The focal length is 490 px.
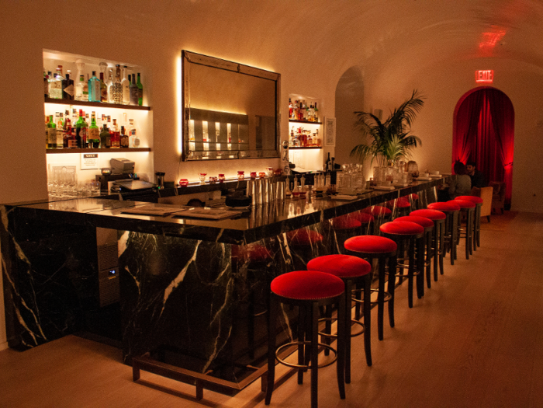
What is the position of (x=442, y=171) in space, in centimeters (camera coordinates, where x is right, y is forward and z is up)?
(407, 1163, 78)

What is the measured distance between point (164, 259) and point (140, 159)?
244 centimetres

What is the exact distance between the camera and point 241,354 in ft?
9.15

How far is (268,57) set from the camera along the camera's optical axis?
652 centimetres

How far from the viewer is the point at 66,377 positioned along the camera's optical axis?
3.05 m

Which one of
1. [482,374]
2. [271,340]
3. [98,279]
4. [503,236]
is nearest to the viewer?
[271,340]

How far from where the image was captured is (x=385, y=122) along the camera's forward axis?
10.4m

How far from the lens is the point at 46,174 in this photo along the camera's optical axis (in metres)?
3.87

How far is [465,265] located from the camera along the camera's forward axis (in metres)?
5.82

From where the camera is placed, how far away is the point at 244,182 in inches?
236

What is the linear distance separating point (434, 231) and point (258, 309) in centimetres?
283

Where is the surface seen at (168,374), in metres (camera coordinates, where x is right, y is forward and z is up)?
(-0.60, 2.87, -1.00)

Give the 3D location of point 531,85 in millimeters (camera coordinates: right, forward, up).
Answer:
(5515, 10359, 2499)

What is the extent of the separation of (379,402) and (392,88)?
29.9 ft

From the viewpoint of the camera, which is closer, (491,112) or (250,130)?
(250,130)

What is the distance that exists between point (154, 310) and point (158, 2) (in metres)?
3.04

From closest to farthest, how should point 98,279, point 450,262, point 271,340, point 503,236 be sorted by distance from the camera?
point 271,340 → point 98,279 → point 450,262 → point 503,236

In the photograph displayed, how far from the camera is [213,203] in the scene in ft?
11.9

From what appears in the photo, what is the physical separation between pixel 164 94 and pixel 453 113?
8.28 meters

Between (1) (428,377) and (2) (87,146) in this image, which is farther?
(2) (87,146)

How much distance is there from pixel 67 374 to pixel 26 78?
7.09ft

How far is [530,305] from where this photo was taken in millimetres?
4359

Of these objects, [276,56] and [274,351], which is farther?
[276,56]
